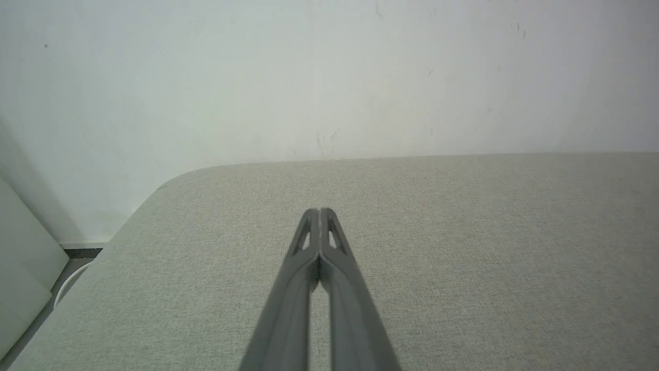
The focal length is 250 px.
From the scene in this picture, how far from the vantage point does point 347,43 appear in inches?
19.47

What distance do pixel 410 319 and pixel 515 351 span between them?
7.4 cm

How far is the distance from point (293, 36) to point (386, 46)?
0.595 ft

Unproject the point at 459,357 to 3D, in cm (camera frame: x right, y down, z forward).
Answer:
(9.2, 12.7, 17.5)

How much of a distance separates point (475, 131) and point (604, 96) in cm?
31.6

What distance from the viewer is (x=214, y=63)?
0.506 m

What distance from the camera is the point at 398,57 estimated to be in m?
0.513

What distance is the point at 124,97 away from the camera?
53.4 centimetres

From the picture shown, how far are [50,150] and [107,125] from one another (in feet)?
0.622

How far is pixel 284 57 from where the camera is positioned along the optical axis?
50.5cm

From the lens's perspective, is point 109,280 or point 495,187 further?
point 495,187

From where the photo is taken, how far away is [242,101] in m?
0.550

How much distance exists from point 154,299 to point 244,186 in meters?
0.189

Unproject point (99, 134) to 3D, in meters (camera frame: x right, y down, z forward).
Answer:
(-0.538, -0.100, 0.578)

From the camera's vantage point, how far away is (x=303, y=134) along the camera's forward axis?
59.5cm

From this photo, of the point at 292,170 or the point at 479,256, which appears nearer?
the point at 479,256

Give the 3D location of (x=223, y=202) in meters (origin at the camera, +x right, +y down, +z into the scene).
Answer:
(-0.147, 0.035, 0.355)

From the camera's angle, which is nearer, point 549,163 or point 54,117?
point 549,163

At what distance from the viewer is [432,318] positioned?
196mm

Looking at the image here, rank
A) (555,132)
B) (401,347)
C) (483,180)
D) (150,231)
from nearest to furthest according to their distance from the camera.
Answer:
(401,347)
(150,231)
(483,180)
(555,132)

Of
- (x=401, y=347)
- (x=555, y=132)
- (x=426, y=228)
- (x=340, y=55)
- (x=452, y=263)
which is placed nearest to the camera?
(x=401, y=347)

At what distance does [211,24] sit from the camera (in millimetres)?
470

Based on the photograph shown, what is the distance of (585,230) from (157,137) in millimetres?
763
